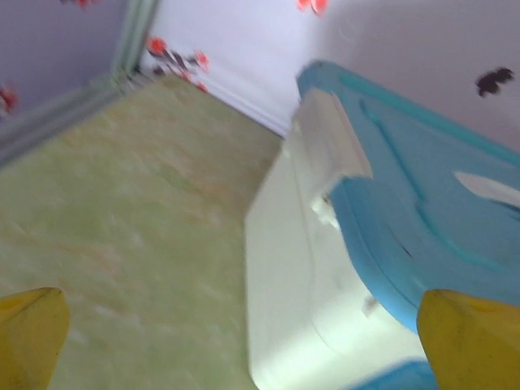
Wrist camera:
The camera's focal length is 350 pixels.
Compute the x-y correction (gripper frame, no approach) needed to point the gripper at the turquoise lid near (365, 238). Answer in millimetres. Right by 54 mm; down by 26 mm.
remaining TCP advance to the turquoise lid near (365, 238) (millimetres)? Roughly 53 mm.
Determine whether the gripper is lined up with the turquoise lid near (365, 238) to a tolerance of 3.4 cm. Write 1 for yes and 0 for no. 0
